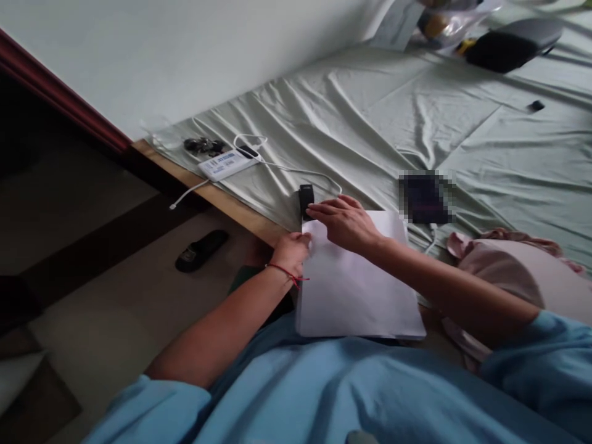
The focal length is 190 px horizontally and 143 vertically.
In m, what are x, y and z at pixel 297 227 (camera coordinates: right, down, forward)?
(0.003, 0.015, 0.411)

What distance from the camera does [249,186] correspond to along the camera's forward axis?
1.570 feet

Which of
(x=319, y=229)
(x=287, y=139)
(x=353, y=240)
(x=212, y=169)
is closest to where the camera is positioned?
(x=353, y=240)

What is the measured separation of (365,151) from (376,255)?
0.396 m

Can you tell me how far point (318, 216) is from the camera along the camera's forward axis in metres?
0.347

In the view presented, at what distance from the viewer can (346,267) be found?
0.357 meters

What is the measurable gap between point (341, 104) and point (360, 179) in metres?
0.382

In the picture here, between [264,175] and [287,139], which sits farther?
[287,139]

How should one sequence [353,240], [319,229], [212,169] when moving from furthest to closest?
[212,169]
[319,229]
[353,240]

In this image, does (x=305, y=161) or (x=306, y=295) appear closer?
(x=306, y=295)

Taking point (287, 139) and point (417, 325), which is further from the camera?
point (287, 139)

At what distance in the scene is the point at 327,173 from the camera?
491 millimetres

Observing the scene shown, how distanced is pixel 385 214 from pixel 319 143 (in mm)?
317

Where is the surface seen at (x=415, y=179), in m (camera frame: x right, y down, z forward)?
(0.306, -0.142, 0.493)

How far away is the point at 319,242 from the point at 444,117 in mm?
665

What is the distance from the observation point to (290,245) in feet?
1.047

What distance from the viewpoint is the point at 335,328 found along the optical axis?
12.33 inches

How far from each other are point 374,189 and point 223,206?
1.187ft

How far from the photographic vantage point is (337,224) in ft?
1.011

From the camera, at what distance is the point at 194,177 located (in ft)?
1.620

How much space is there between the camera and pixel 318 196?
0.463m

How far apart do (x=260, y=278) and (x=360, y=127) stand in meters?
0.613

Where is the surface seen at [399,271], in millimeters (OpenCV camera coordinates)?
(153, 97, 282)
